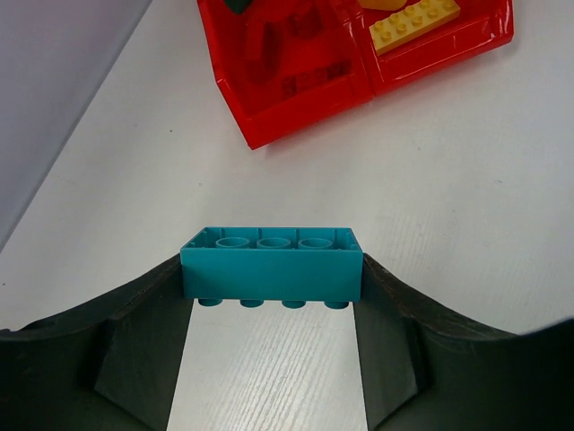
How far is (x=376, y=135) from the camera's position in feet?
1.058

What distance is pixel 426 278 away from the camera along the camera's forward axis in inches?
10.66

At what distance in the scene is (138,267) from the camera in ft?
1.146

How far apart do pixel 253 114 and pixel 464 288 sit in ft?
0.741

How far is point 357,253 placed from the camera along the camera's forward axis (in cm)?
11.9

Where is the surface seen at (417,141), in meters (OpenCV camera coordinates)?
(0.119, -0.070, 0.309)

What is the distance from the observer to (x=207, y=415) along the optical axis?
284mm

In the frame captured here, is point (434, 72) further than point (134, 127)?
No

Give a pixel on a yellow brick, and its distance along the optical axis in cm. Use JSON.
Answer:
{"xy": [414, 24], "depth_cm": 33.2}

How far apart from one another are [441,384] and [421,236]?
238mm

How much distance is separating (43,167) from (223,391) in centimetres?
38.2

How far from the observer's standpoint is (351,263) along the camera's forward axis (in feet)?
0.391

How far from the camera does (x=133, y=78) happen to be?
1.460ft

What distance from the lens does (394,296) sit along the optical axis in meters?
0.095

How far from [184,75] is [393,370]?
42.1cm

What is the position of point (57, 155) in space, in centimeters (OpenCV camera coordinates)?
(-29.5, -8.5, 45.4)

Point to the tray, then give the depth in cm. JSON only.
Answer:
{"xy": [269, 121], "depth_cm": 31.2}

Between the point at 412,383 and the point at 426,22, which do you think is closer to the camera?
the point at 412,383

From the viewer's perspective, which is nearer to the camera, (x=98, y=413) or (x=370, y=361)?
(x=98, y=413)
